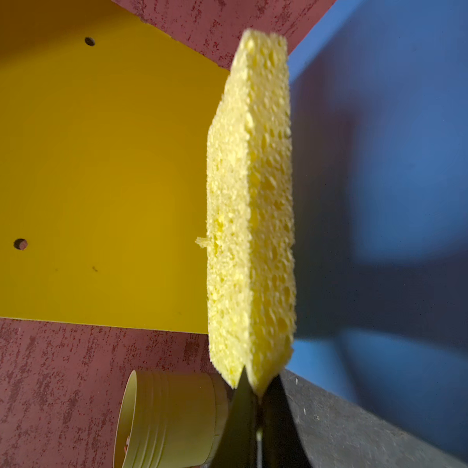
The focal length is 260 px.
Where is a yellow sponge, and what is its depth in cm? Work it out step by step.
Location: (248, 242)
Edge pixels: (240, 42), (250, 384)
Size in the image = √((250 - 240)² + (384 - 42)²) = 342 px
Physical size ≈ 10.3 cm
Distance = focal length × physical size / size in the image = 260 × 10.3 / 342 = 7.8 cm
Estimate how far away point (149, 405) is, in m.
0.333
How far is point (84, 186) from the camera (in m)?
0.162
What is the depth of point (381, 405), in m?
0.083
